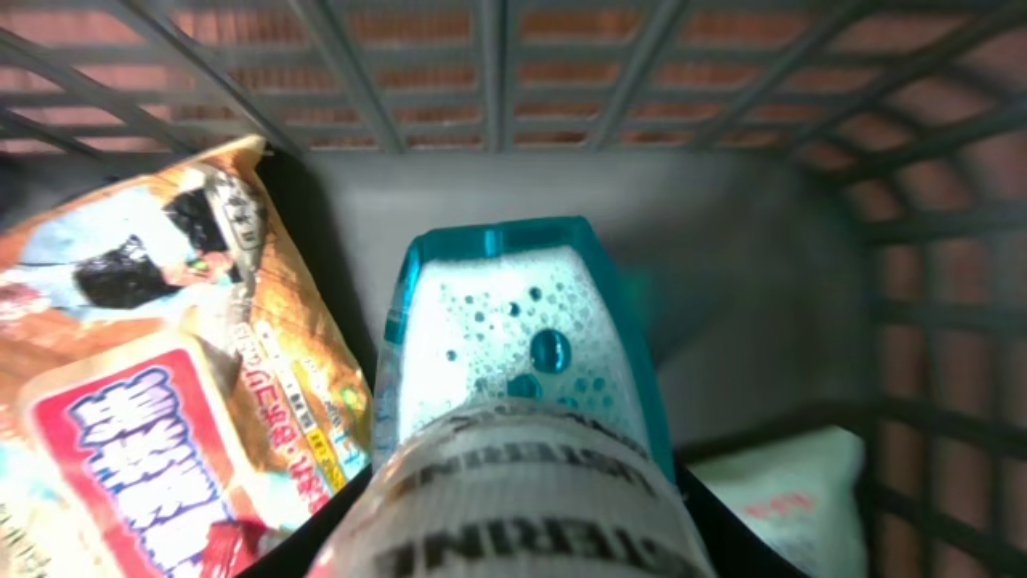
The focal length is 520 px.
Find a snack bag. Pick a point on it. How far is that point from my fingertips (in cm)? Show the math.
Where the fingertips would meet: at (511, 474), depth ≈ 9.5 cm
Snack bag: at (186, 426), depth ≈ 16.4 cm
Forward = object depth − fingertip depth = 16.4 − 9.5 = 6.9 cm
Right of the fingertips ≈ -10.4 cm
Down from the fingertips ≈ 1.0 cm
Distance = √(forward² + right² + down²) = √(6.9² + (-10.4)² + 1.0²) = 12.5 cm
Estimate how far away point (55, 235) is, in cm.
15.6
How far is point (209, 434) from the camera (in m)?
0.17
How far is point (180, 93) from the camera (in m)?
0.14
